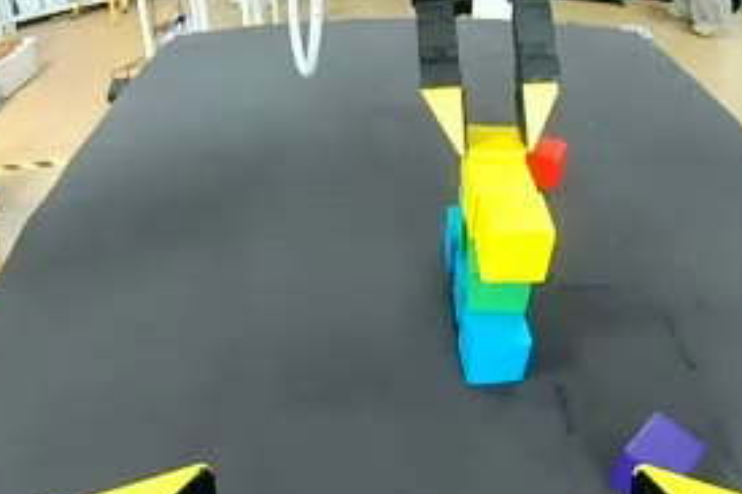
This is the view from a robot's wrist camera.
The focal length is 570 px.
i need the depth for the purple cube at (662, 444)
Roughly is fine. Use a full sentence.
The distance between the lens and the purple cube at (662, 444) is 23 centimeters.
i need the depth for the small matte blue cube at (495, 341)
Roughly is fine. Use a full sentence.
The distance between the lens and the small matte blue cube at (495, 341) is 28 centimeters.
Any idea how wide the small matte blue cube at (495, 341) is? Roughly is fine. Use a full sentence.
The true width of the small matte blue cube at (495, 341) is 3 centimeters.
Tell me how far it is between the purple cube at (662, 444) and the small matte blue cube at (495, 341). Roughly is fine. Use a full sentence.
The small matte blue cube at (495, 341) lies at a distance from the purple cube at (662, 444) of about 9 centimeters.
